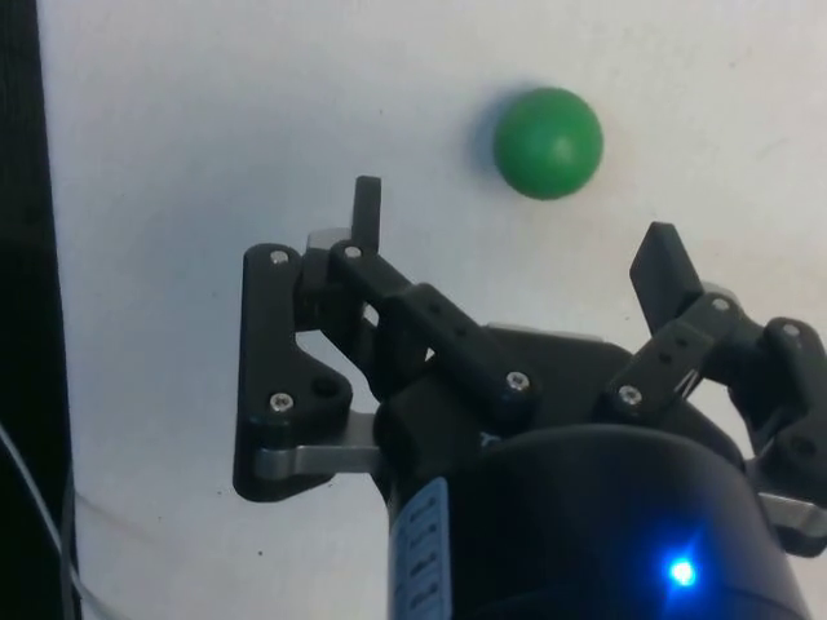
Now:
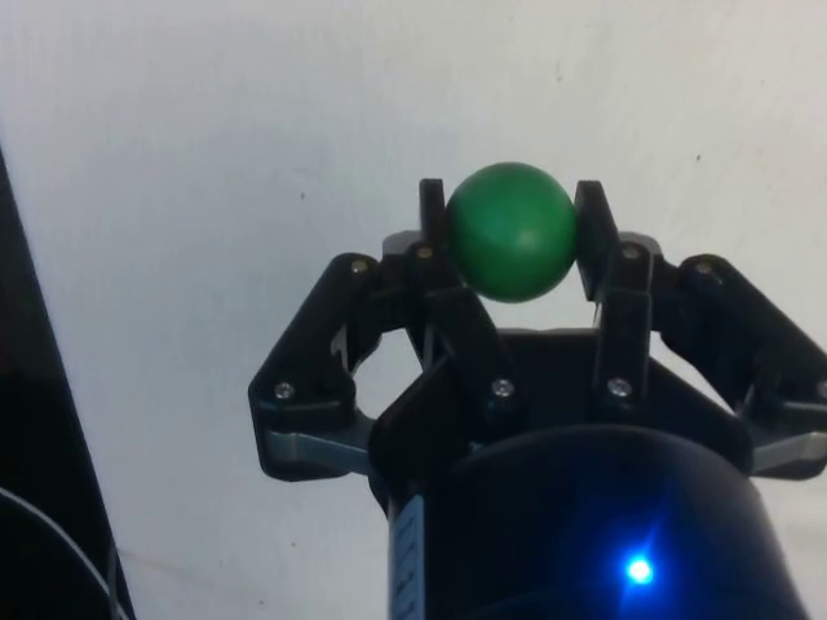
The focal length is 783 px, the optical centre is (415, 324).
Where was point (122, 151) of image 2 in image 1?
out of view
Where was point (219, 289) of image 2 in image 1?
[336, 73]
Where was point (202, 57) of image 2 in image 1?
out of view
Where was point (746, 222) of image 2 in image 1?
out of view
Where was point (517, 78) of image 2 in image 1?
out of view
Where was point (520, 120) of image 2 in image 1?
out of view
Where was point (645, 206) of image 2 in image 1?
out of view
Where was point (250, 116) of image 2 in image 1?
out of view
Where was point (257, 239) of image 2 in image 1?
out of view
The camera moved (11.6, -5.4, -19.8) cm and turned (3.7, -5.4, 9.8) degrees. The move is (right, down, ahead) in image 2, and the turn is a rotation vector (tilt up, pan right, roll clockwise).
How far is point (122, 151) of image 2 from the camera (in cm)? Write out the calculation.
Same point in image 1: out of view, so can't triangulate
Estimated depth ≈ 48.0 cm
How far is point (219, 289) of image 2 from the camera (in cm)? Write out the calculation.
Same point in image 1: (336, 73)
Lens distortion: small
Without the rotation = (336, 73) rotated by (-3.7, 5.4, -9.8) degrees = (374, 139)
Parallax in x = 374 - 219 = 155 px
Pixels from centre = 374 - 415 = -41 px
Depth = (focal length · move right - pixels from centre · move ahead) / parallax = (783 · 11.6 - (-41) · (-19.8)) / 155 = (9082.8 - 811.8) / 155 = 8271 / 155 = 53.4 cm
